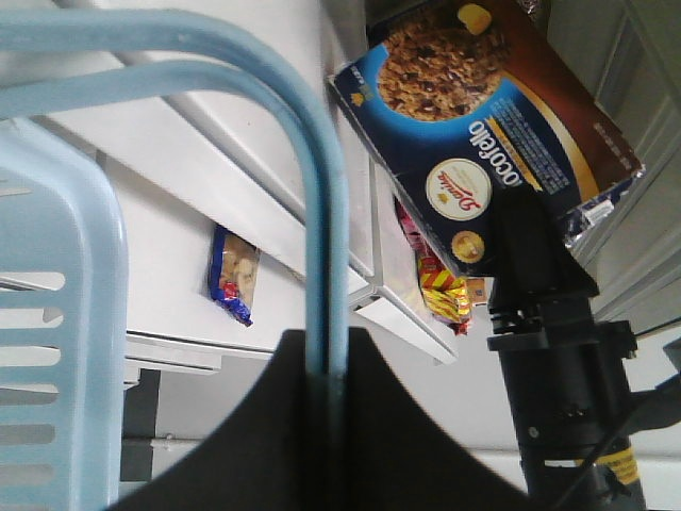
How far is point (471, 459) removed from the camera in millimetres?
66

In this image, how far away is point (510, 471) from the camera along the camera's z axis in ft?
4.33

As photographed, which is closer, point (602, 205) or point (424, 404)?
point (602, 205)

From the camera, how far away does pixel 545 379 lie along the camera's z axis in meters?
0.29

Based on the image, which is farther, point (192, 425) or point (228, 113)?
point (192, 425)

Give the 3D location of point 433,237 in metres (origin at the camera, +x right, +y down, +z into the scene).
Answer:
(0.066, 0.002, 0.336)

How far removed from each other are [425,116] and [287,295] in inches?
31.97

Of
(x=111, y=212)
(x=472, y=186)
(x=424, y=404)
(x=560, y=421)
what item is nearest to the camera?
(x=111, y=212)

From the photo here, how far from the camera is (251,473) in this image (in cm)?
6.6

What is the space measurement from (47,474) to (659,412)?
1.020 ft

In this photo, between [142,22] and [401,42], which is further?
[401,42]

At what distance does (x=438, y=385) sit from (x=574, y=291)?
1179mm

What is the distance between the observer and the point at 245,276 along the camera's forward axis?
825 mm

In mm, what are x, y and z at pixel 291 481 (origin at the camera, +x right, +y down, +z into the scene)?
(-5, 34, 73)

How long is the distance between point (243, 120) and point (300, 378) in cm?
15.7

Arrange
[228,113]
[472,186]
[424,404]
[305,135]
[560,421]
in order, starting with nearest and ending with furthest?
1. [305,135]
2. [228,113]
3. [560,421]
4. [472,186]
5. [424,404]

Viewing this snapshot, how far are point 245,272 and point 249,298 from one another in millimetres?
46

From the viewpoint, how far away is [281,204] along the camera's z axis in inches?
10.85

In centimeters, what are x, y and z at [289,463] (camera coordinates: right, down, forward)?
(-0.6, 3.2, 7.3)

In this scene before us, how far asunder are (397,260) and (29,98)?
1.505 feet

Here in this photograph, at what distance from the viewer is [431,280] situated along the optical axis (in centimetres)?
70.8

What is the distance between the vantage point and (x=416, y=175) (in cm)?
34.4

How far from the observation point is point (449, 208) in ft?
1.10
